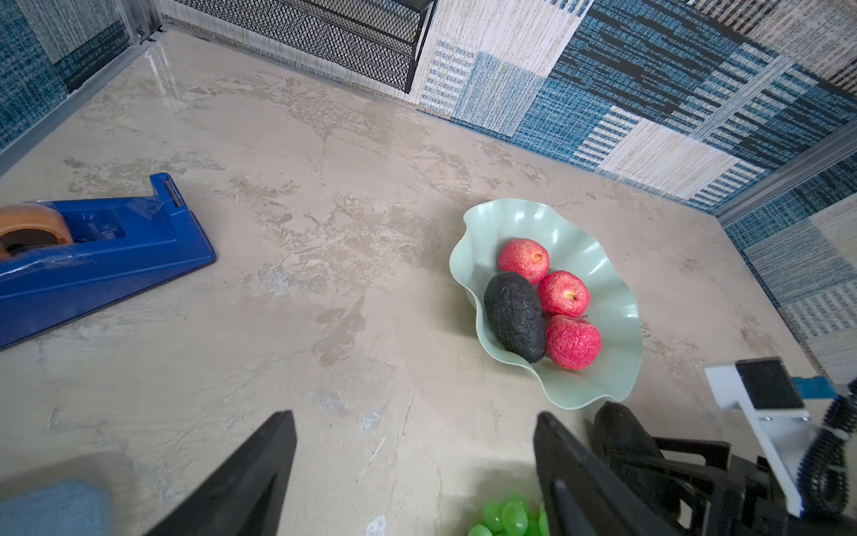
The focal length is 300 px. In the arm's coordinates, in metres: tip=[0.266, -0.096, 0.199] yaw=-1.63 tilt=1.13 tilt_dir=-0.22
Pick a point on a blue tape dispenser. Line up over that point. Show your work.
Blue tape dispenser: at (93, 250)
Spot straight below the gripper: (336, 472)
Gap right in the image ≈ -0.189 m
Gap up in the image ≈ 0.115 m
Image right, in the arm's axes = (cos(yaw), sin(yaw)) = (cos(-1.63), sin(-1.63)) = (-0.059, -0.998)
Image up, in the arm's axes = (-sin(yaw), cos(yaw)) = (0.998, -0.059)
Move = gap right * image right + gap up * image up = -0.189 * (-0.059, -0.998) + 0.115 * (0.998, -0.059) = (0.126, 0.182) m
New position = tip + move = (0.266, -0.096) + (0.126, 0.182) = (0.392, 0.086) m
Length of the move = sqrt(0.126^2 + 0.182^2) = 0.221 m
Already lined up (within 0.02 m)? 0.221 >= 0.02, so no
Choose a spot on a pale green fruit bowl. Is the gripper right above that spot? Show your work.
Pale green fruit bowl: at (603, 371)
Spot straight below the gripper: (336, 472)
Gap right in the image ≈ 0.254 m
Gap up in the image ≈ 0.079 m
Image right, in the arm's axes = (cos(yaw), sin(yaw)) = (cos(-1.63), sin(-1.63)) = (-0.059, -0.998)
Image up, in the arm's axes = (-sin(yaw), cos(yaw)) = (0.998, -0.059)
Move = gap right * image right + gap up * image up = 0.254 * (-0.059, -0.998) + 0.079 * (0.998, -0.059) = (0.064, -0.258) m
New position = tip + move = (0.266, -0.096) + (0.064, -0.258) = (0.330, -0.354) m
Length of the move = sqrt(0.064^2 + (-0.258)^2) = 0.266 m
Lined up (within 0.02 m)? 0.266 >= 0.02, so no
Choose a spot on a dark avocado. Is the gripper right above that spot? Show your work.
Dark avocado: at (514, 315)
Spot straight below the gripper: (336, 472)
Gap right in the image ≈ 0.153 m
Gap up in the image ≈ 0.120 m
Image right, in the arm's axes = (cos(yaw), sin(yaw)) = (cos(-1.63), sin(-1.63)) = (-0.059, -0.998)
Image up, in the arm's axes = (-sin(yaw), cos(yaw)) = (0.998, -0.059)
Move = gap right * image right + gap up * image up = 0.153 * (-0.059, -0.998) + 0.120 * (0.998, -0.059) = (0.111, -0.160) m
New position = tip + move = (0.266, -0.096) + (0.111, -0.160) = (0.377, -0.256) m
Length of the move = sqrt(0.111^2 + (-0.160)^2) = 0.195 m
Lined up (within 0.02 m)? 0.195 >= 0.02, so no
